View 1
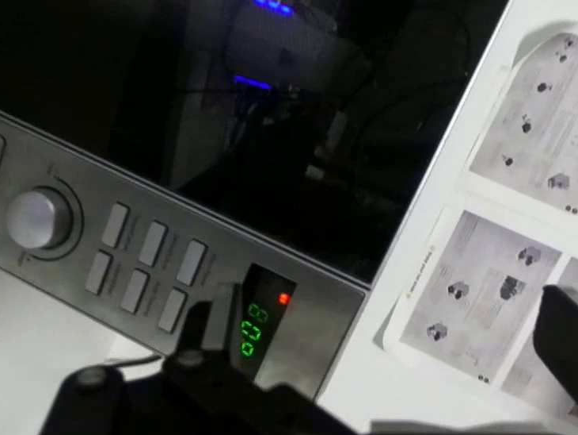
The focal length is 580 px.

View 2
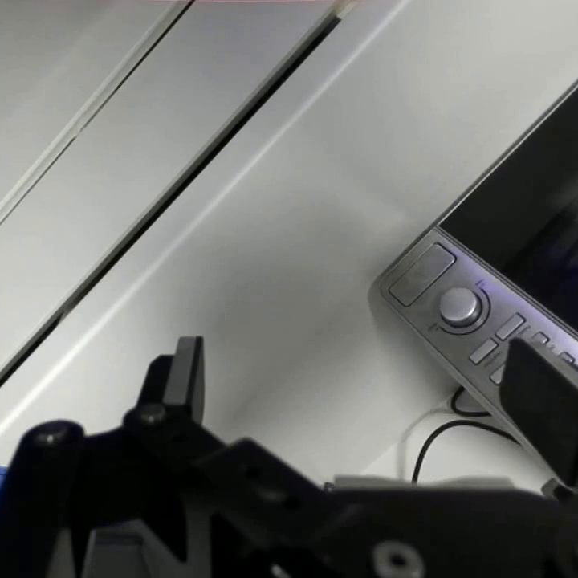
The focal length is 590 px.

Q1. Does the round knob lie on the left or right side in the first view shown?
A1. left

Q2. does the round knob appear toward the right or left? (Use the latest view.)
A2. right

